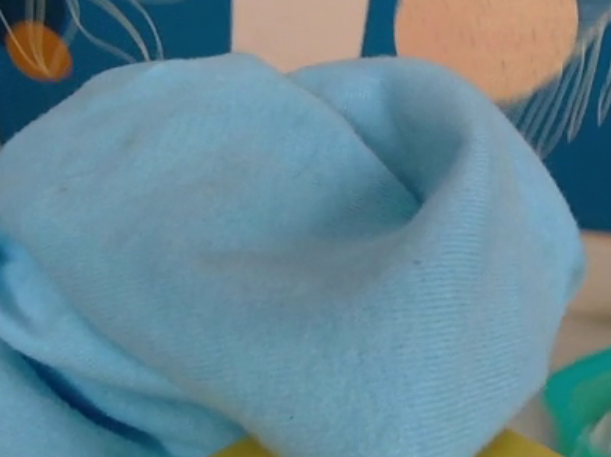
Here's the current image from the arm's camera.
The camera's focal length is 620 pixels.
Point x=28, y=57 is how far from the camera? 62.6cm
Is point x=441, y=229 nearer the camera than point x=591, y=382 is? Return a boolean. True
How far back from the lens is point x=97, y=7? 58.7cm
